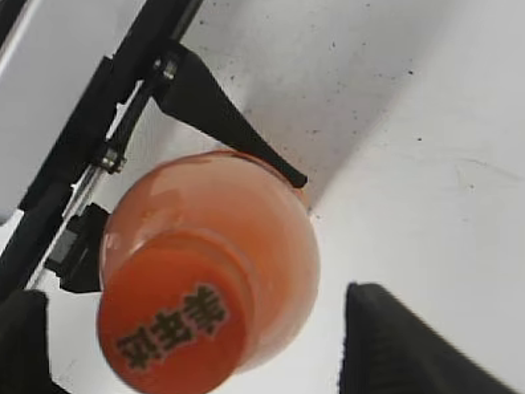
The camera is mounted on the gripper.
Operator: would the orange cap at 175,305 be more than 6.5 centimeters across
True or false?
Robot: False
